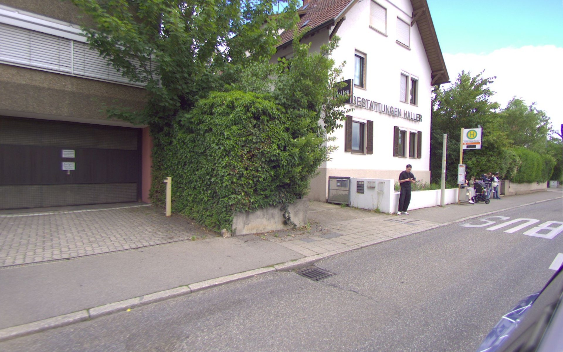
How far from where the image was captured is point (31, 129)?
910 centimetres

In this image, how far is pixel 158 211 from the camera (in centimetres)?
846

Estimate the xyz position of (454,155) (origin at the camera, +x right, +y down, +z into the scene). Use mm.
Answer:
(11422, -1044, 18843)

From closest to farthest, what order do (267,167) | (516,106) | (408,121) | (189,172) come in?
(267,167) → (189,172) → (408,121) → (516,106)

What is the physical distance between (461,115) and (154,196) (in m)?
19.8

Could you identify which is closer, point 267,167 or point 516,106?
point 267,167

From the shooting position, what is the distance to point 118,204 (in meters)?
10.00

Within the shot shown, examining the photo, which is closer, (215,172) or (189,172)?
(215,172)

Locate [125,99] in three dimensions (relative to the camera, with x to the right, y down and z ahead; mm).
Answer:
(-4927, -2295, 9441)

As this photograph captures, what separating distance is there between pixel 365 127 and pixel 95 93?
37.5 feet

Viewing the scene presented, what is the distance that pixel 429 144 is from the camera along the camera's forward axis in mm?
18605

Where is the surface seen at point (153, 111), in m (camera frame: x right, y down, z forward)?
(-4.04, -1.91, 9.44)

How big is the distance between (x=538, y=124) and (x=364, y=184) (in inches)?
1016

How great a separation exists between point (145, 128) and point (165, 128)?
1.95 m

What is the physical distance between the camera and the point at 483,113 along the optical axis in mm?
18890

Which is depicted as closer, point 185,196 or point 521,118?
point 185,196

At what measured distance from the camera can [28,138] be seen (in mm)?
9052

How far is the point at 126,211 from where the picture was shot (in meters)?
8.52

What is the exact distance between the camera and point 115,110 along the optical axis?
8.42 metres

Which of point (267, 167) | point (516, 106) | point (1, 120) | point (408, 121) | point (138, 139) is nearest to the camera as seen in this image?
point (267, 167)

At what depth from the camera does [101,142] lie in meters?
10.3

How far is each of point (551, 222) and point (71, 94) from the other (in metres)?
15.1

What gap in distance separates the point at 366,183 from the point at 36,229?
981 centimetres
